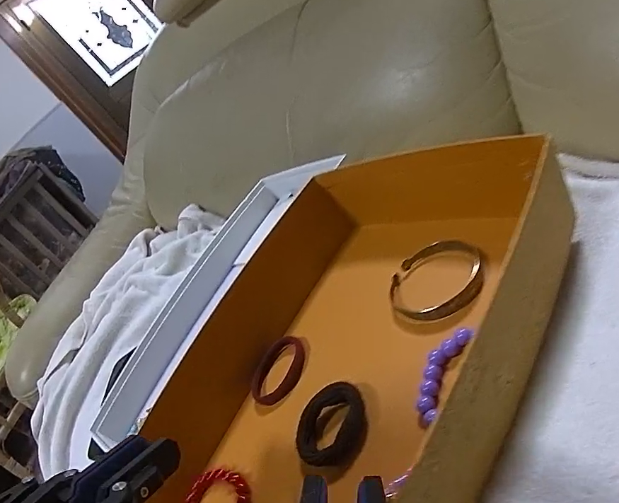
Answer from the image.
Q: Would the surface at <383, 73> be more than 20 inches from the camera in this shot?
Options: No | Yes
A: No
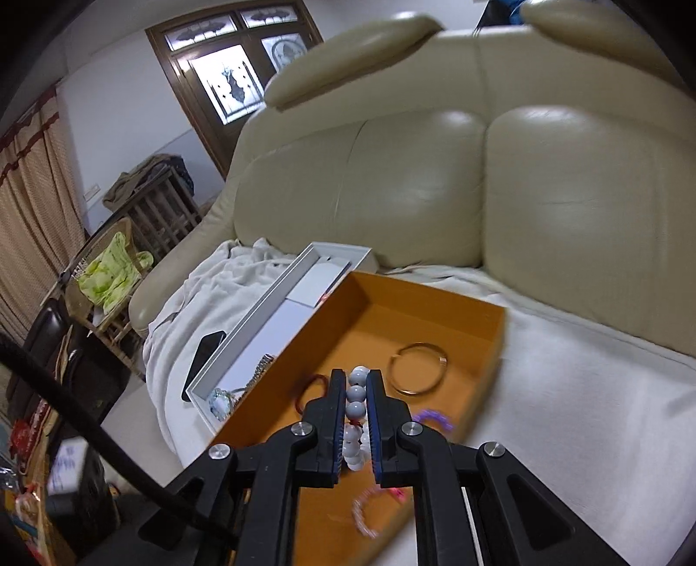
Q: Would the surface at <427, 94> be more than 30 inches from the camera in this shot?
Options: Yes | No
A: No
